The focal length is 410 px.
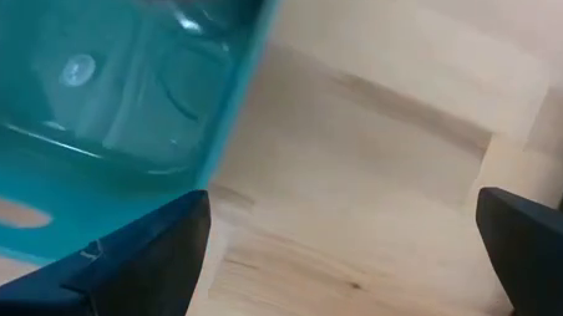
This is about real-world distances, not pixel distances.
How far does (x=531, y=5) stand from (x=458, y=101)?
0.060 metres

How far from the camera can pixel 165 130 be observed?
0.200 m

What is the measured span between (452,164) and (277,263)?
0.104m

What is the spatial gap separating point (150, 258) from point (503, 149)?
188 mm

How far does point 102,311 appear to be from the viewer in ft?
0.212

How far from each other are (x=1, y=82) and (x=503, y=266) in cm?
22.3

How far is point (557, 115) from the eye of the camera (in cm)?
19.7

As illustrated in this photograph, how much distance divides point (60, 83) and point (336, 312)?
0.178m

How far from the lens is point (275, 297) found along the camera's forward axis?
21.2 centimetres

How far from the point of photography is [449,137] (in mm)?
201

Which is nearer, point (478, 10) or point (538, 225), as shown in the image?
point (538, 225)

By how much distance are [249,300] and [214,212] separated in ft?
0.162

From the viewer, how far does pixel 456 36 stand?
0.194 m

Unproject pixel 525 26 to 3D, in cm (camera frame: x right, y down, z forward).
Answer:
(12.4, -6.7, 19.1)

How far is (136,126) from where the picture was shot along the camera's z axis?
200 mm

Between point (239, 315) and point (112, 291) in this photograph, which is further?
point (239, 315)

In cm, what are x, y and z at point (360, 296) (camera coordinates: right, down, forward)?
(4.2, 7.3, 21.1)

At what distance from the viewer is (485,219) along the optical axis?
100 millimetres

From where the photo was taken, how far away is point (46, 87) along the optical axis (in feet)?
0.657

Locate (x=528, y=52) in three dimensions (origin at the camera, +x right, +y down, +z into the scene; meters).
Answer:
(0.127, -0.054, 0.193)
